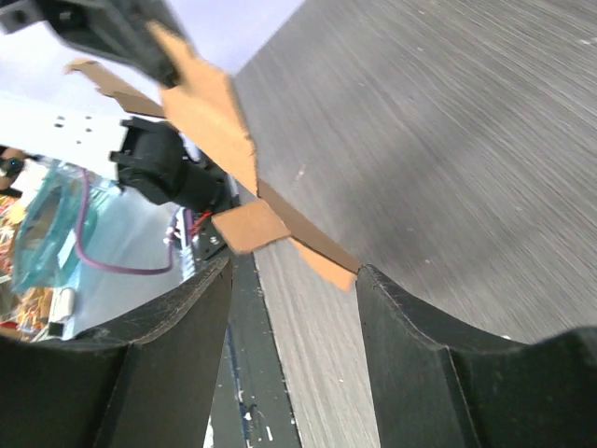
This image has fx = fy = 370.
Guess how far pixel (x=202, y=429) is from the lens. Answer: 11 centimeters
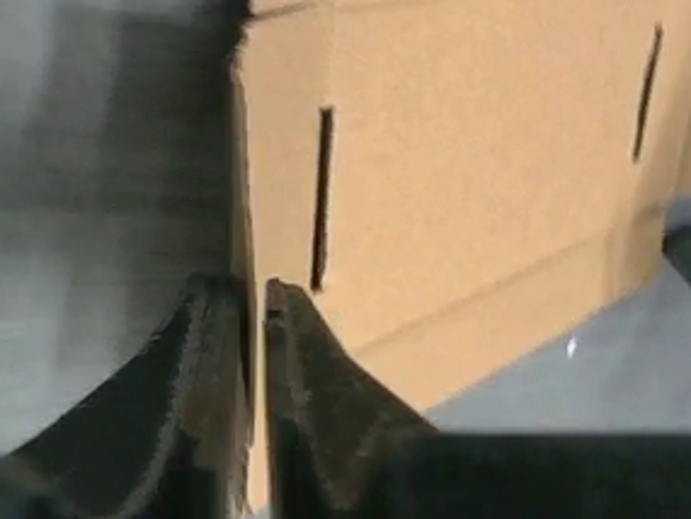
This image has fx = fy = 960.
Guess how far pixel (x=153, y=248) is from the lens. Answer: 17 centimeters
